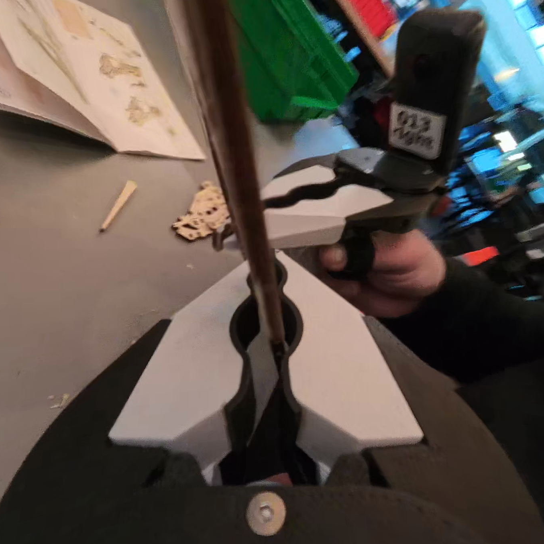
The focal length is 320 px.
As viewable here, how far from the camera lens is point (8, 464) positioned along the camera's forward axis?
124mm

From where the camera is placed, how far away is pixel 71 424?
64 mm

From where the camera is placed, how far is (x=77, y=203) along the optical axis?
20.3 cm

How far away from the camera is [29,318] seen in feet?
0.506

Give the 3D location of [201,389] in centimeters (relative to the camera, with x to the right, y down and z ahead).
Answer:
(-1.6, 2.7, 7.1)

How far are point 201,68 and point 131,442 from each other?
0.066 metres

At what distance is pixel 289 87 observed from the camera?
0.410m

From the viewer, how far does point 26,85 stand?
0.628 ft

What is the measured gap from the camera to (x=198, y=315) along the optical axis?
3.73 inches

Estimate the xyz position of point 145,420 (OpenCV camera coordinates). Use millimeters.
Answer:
(-26, 31, 65)

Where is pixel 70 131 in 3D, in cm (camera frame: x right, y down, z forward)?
(-13.9, -9.5, 22.6)

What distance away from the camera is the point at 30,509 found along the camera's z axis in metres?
0.050

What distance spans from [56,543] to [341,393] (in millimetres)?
55

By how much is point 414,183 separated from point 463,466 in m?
0.182

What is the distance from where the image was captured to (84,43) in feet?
0.904

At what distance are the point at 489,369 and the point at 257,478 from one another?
266 millimetres
